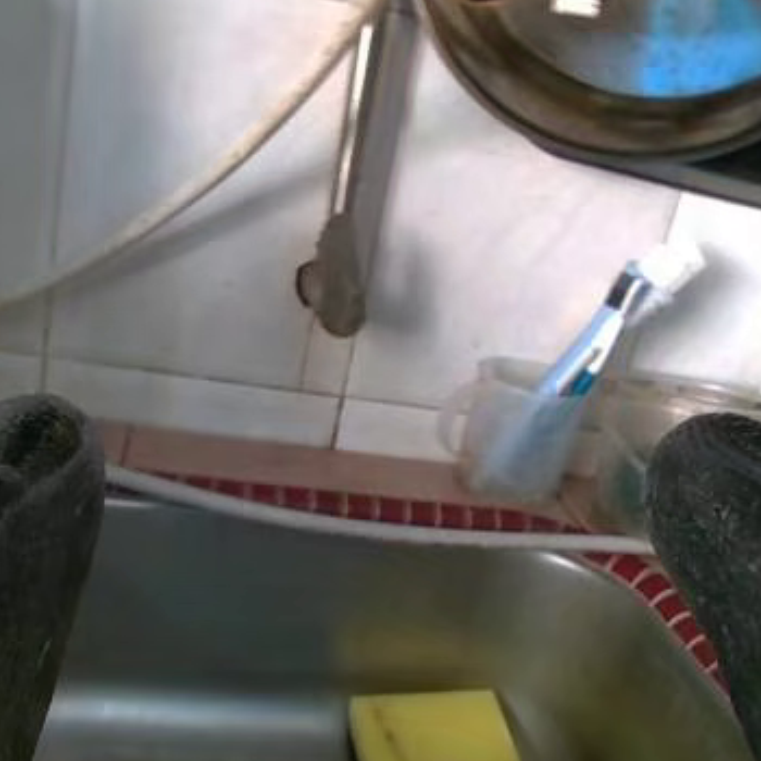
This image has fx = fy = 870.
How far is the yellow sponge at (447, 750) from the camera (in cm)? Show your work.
Actual size ≈ 9.5 cm
Edges: (355, 752), (514, 749)
Size in pixels = √((514 - 355)² + (752 - 749)²) = 159 px
Depth = focal length · actual size / size in pixels = 870 · 9.5 / 159 = 52.0 cm
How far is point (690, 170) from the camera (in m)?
0.519
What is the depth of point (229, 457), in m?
0.532
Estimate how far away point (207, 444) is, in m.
0.542
